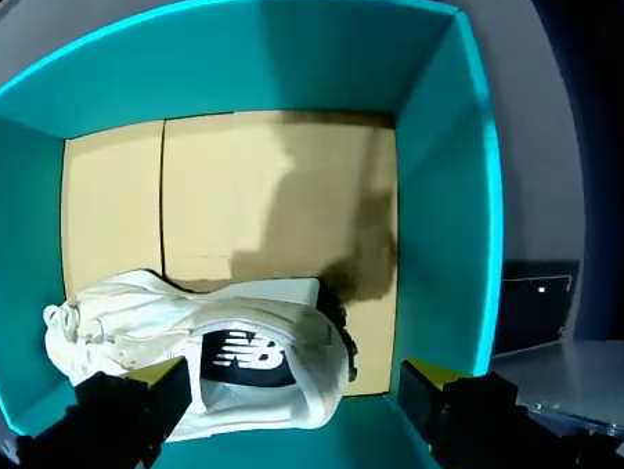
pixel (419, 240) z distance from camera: 0.20 m.
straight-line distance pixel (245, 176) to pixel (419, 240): 0.15 m.
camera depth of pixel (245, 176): 0.25 m.
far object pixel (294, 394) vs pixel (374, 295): Pixel (374, 295).
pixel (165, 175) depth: 0.25 m.
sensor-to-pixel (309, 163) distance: 0.25 m.
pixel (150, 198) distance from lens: 0.24 m.
